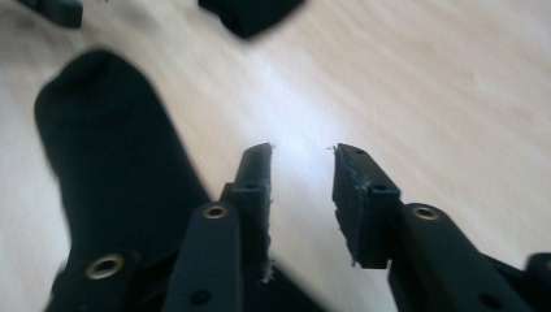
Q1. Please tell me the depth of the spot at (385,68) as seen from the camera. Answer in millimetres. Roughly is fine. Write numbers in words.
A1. Two hundred twenty-eight millimetres

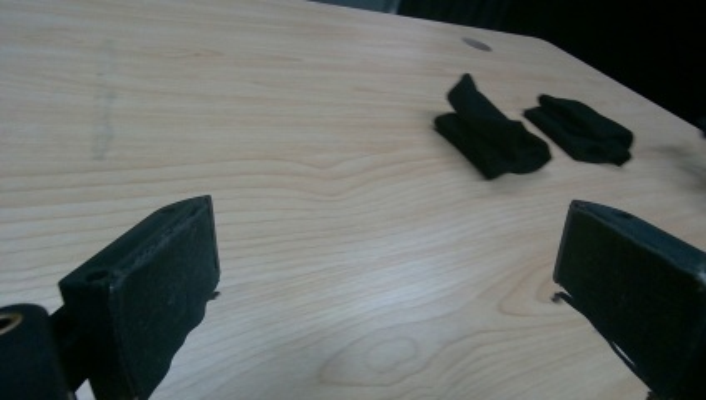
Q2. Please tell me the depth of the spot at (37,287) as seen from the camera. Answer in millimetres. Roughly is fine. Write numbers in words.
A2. One hundred thirty-two millimetres

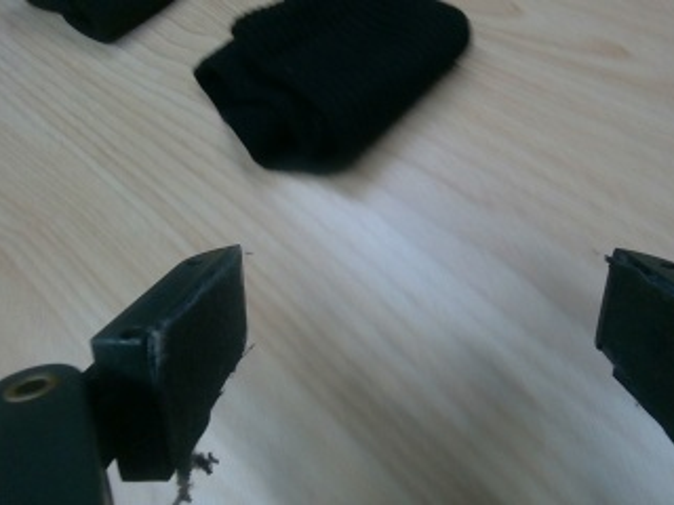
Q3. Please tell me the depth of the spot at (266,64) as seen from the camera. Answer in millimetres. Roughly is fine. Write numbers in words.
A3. One hundred seventy millimetres

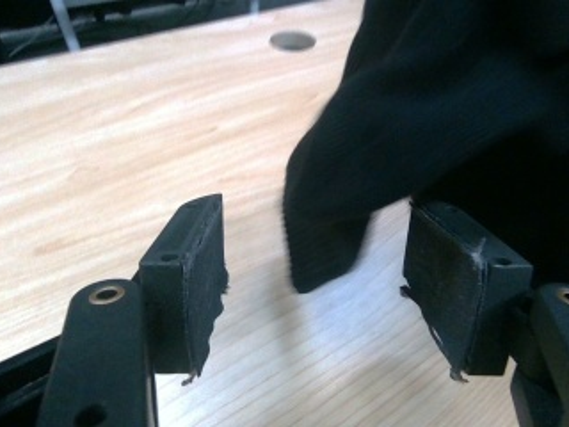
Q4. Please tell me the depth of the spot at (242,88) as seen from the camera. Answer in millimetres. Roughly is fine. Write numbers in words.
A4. Three hundred fifty millimetres

